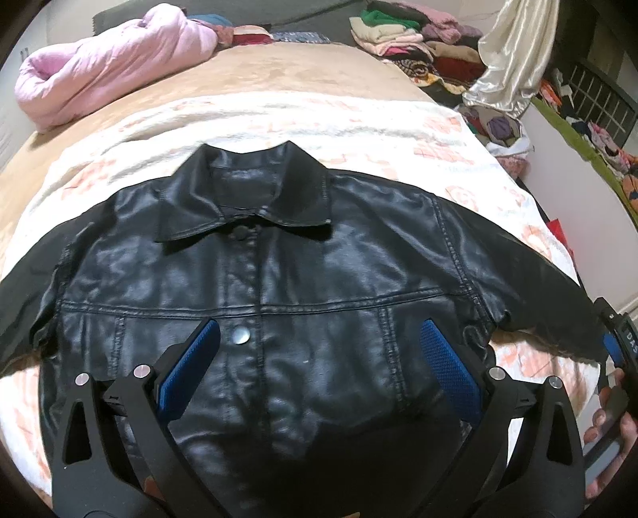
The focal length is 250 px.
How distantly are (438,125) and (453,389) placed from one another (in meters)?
0.60

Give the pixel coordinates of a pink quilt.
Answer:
(104,60)

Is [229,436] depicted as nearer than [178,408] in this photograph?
No

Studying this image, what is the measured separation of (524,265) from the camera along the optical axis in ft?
0.71

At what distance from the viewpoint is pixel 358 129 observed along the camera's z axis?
38.2cm

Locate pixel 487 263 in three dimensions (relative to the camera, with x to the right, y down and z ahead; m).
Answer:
(0.174, 0.011, 0.210)

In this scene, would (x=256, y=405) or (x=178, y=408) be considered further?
(x=256, y=405)

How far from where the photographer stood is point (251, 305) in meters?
0.19

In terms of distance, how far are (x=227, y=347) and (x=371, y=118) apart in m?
0.46

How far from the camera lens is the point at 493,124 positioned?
3.300 ft

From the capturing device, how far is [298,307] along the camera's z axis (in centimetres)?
19.3

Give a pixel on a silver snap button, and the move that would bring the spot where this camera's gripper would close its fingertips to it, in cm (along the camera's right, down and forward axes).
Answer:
(241, 335), offset (-5.9, 2.9, 4.3)

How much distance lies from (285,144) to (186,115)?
0.23m

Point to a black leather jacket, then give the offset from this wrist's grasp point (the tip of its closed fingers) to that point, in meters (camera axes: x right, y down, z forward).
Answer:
(279,271), offset (-0.033, -0.019, 0.077)

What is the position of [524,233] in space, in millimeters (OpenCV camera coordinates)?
(344, -32, 303)

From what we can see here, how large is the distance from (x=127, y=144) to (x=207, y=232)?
290 millimetres

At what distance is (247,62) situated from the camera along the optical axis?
692 mm

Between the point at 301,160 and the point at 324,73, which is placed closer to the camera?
the point at 301,160

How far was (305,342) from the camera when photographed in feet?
0.58

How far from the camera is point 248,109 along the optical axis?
0.39m
